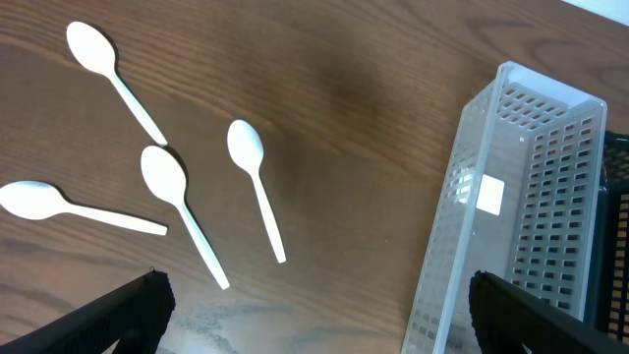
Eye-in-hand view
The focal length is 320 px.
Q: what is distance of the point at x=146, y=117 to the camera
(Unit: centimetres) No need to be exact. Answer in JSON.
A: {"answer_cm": 36}
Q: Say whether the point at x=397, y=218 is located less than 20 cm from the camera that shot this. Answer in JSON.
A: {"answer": false}
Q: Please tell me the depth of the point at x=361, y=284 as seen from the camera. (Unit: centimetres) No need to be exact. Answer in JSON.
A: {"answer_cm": 35}
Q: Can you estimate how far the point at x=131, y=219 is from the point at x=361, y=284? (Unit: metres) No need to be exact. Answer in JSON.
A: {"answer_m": 0.26}
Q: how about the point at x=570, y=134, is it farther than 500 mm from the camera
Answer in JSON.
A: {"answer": false}
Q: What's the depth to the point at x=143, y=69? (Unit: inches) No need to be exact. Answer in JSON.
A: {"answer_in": 14}
